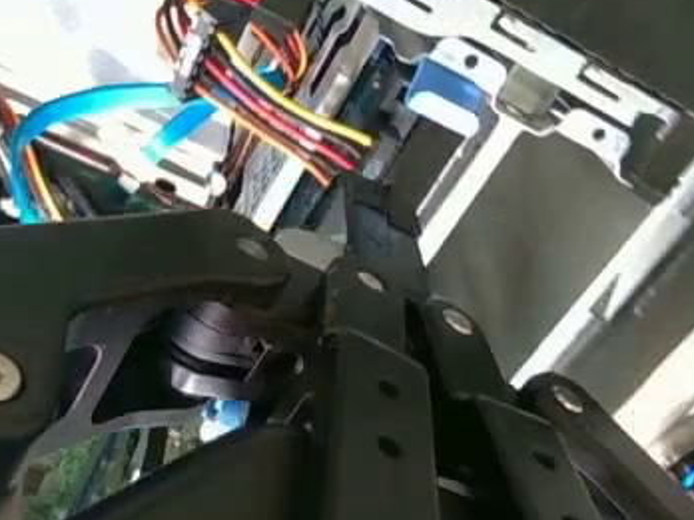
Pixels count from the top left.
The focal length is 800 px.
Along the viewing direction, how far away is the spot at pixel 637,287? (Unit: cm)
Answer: around 19.2 cm
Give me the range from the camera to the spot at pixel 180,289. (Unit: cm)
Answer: around 9.8 cm
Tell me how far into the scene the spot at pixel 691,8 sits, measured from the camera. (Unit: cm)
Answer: around 15.6 cm
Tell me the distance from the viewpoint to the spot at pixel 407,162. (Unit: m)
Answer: around 0.192 m
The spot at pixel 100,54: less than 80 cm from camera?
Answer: yes
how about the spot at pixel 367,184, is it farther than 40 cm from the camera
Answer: no
